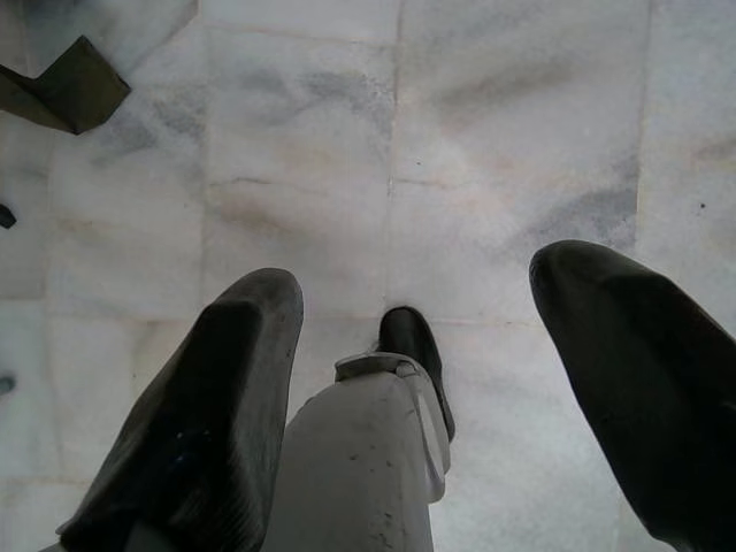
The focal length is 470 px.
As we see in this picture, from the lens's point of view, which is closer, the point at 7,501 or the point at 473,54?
the point at 473,54

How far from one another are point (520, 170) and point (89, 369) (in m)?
0.72

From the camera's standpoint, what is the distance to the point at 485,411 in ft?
2.10

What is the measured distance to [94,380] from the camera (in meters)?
0.73

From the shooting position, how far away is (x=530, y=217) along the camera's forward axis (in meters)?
0.64

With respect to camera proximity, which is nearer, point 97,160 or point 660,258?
point 660,258

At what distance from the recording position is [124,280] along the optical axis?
0.72 meters

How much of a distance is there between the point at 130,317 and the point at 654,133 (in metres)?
0.81

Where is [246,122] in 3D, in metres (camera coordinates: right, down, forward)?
(-0.185, -0.226, 0.694)

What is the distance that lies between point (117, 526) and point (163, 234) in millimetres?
715

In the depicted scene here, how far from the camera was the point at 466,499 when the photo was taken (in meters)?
0.65

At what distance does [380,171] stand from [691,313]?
612mm

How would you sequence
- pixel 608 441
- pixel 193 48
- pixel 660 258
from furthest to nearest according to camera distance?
1. pixel 193 48
2. pixel 660 258
3. pixel 608 441

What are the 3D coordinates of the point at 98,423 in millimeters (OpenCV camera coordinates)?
(-431, 238, 733)

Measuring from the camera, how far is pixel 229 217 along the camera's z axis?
0.70 m

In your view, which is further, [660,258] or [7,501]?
[7,501]

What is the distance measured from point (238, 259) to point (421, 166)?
0.987 ft

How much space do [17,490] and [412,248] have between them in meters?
0.75

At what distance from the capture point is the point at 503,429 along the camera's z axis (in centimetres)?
63.7

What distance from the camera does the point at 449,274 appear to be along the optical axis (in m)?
0.65

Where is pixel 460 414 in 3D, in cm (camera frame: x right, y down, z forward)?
(12.5, 19.5, 64.4)

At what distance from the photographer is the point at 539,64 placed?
637 mm

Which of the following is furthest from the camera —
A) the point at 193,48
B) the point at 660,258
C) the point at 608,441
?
the point at 193,48
